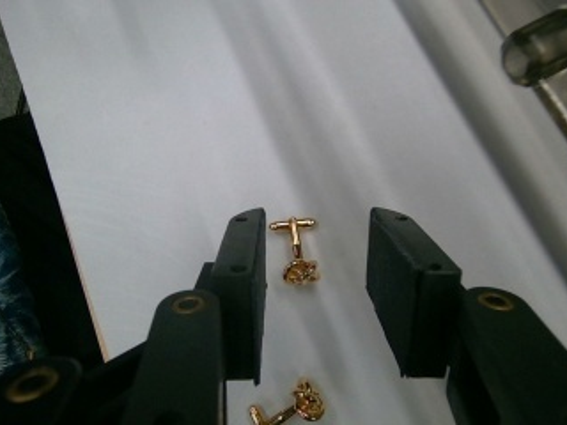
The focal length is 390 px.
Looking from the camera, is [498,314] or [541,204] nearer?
[498,314]

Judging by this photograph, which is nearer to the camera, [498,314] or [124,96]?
[498,314]

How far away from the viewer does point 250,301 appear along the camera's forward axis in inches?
2.92

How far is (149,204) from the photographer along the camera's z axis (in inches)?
6.00

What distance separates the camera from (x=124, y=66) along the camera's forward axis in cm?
16.5

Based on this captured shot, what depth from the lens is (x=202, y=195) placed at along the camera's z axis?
0.152 meters

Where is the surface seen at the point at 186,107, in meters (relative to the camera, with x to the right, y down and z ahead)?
(-0.040, -0.044, 0.160)

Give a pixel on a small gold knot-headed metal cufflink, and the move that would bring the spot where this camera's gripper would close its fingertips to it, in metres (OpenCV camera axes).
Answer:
(295, 254), offset (-0.005, 0.009, 0.031)

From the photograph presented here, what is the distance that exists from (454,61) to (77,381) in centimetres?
17.0

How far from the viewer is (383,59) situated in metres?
0.161

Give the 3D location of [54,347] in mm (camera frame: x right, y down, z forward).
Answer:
(-114, 67, 190)

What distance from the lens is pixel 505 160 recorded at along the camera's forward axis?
15.0 centimetres

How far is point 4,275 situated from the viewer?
18.6 centimetres

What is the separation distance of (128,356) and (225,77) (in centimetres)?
12.7

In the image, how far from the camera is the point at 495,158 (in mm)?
150

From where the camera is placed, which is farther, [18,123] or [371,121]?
[18,123]

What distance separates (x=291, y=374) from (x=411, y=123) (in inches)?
4.23
